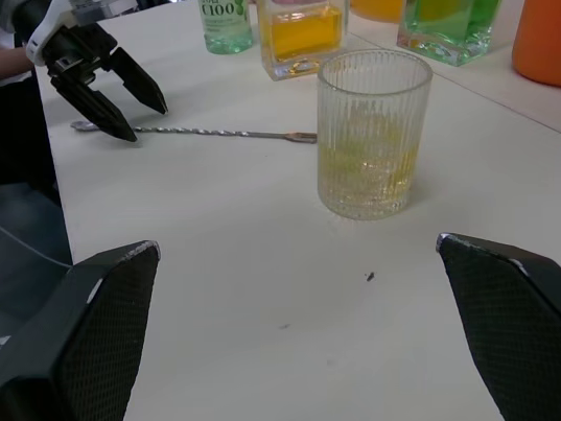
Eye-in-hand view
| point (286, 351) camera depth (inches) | 8.5 |
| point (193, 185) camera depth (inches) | 12.9 |
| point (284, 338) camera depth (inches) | 8.7 |
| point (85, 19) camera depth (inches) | 12.9 |
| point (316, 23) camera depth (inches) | 17.4 |
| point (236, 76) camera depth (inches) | 18.7 |
